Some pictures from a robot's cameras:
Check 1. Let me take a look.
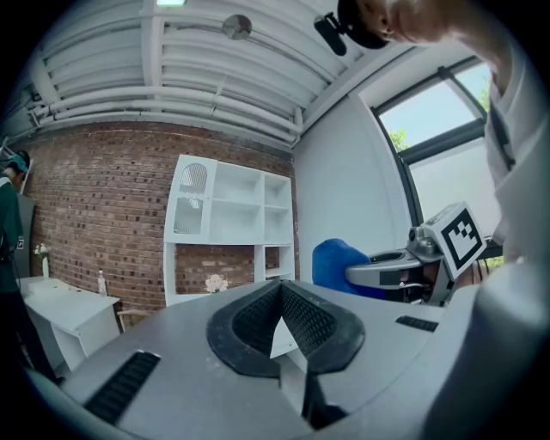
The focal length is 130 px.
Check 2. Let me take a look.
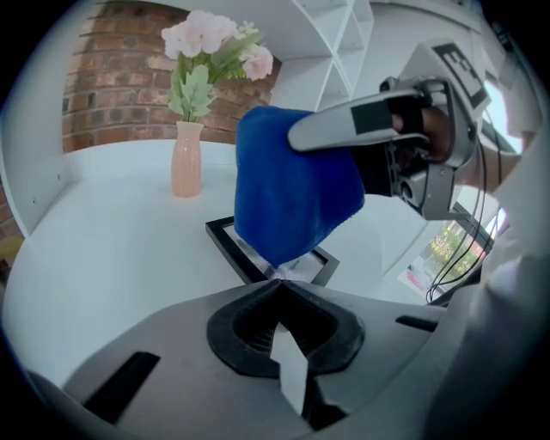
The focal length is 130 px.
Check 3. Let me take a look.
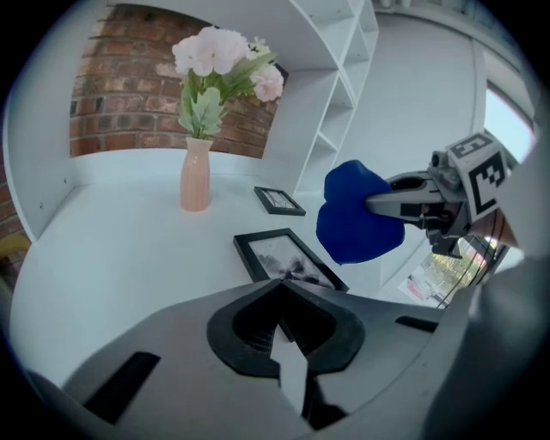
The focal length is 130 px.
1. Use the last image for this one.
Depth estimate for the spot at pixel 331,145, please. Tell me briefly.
I'd estimate 51.0 centimeters.
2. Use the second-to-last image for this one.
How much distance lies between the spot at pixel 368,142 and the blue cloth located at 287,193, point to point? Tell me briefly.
It's about 8.4 centimeters.
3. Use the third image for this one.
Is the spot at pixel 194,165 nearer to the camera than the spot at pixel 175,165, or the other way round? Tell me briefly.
The spot at pixel 194,165.
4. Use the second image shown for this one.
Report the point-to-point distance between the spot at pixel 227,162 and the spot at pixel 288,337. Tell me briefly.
Looks like 55.8 centimeters.
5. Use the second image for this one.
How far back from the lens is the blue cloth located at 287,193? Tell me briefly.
I'd say 11.8 centimeters.
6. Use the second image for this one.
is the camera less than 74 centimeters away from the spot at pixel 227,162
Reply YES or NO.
YES
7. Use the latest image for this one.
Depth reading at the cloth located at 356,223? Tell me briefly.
That's 18.3 centimeters.
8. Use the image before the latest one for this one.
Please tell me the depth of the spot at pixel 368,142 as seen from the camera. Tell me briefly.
Its depth is about 8.6 centimeters.
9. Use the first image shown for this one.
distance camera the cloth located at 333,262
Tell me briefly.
Somewhere near 17.9 centimeters.
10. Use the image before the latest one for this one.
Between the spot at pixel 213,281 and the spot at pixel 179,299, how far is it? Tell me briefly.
The distance is about 3.6 centimeters.
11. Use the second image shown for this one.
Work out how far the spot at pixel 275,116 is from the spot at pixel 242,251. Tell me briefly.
Estimated: 15.2 centimeters.
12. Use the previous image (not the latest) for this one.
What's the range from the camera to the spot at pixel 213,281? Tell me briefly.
Maybe 11.3 centimeters.
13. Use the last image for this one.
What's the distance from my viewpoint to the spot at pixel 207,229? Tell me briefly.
20.0 centimeters.
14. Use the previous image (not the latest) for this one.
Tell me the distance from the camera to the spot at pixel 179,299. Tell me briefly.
About 8.6 centimeters.
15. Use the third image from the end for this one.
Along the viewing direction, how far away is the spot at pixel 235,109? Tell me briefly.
It's 101.9 centimeters away.
